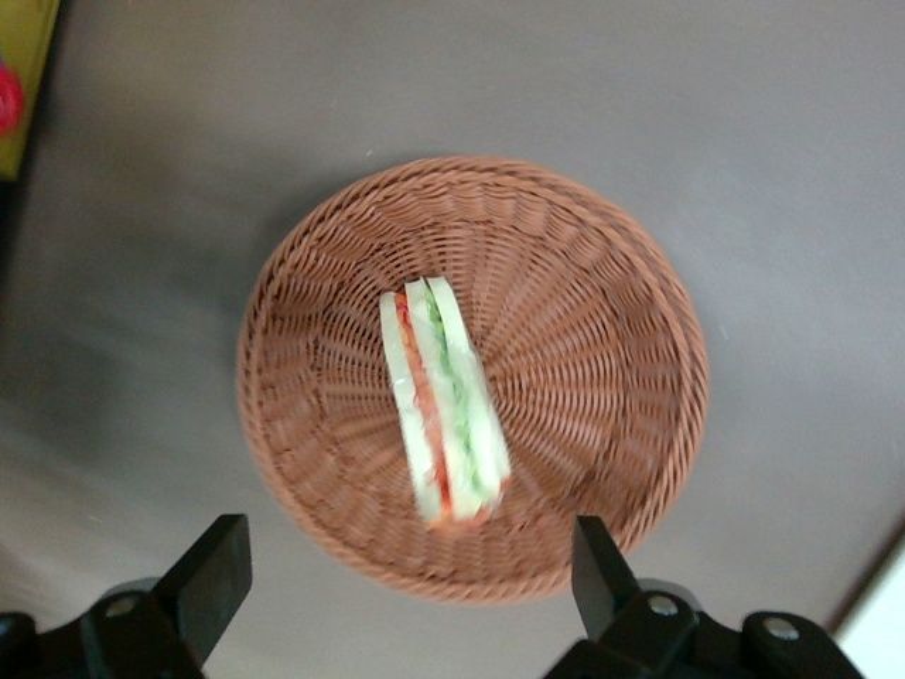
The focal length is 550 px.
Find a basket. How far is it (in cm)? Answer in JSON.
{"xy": [580, 314], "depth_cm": 36.2}
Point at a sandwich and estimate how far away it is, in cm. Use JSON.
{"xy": [457, 453], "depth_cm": 29.1}
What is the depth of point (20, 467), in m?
0.450
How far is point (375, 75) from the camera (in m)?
0.350
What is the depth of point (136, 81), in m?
0.364
